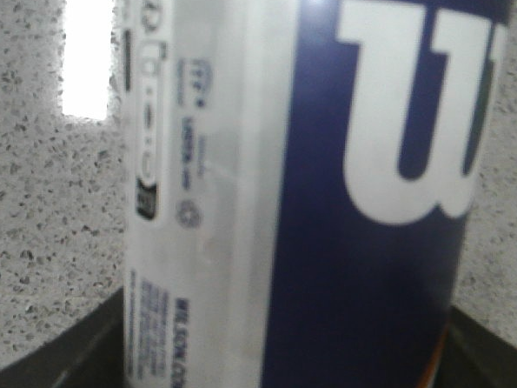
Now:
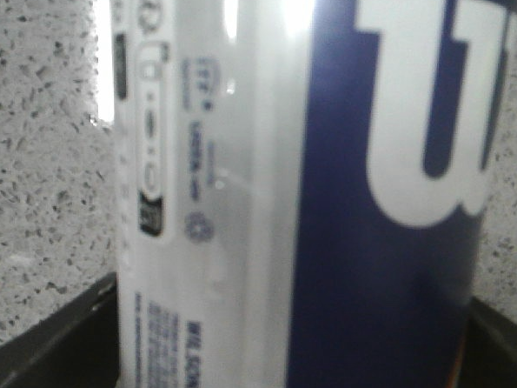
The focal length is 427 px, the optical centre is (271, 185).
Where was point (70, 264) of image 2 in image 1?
[105, 210]
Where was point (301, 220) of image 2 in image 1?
moved
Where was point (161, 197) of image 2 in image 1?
moved
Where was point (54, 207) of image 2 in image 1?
[96, 163]
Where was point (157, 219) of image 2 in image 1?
moved
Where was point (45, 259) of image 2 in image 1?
[85, 205]
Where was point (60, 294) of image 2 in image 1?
[94, 235]
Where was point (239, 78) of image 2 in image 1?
moved
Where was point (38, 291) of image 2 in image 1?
[76, 232]
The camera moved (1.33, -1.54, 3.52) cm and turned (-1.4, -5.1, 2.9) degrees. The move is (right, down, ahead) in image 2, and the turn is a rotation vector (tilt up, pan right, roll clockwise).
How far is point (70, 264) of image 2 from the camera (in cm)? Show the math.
In image 1: (105, 210)
Lens distortion: small
With the camera's turn undone = (105, 210) rotated by (1.4, 5.1, -2.9) degrees = (149, 206)
Shift in x = 149 - 70 = 79 px
Pixels from centre = 149 - 271 = -122 px
Depth = (focal length * move right - pixels from centre * move ahead) / shift = (427 * 1.33 - (-122) * 3.52) / 79 = (567.91 - (-429.44)) / 79 = 997.35 / 79 = 12.6 cm
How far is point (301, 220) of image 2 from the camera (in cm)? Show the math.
In image 1: it moved, so can't triangulate
Depth by eye: about 6.0 cm
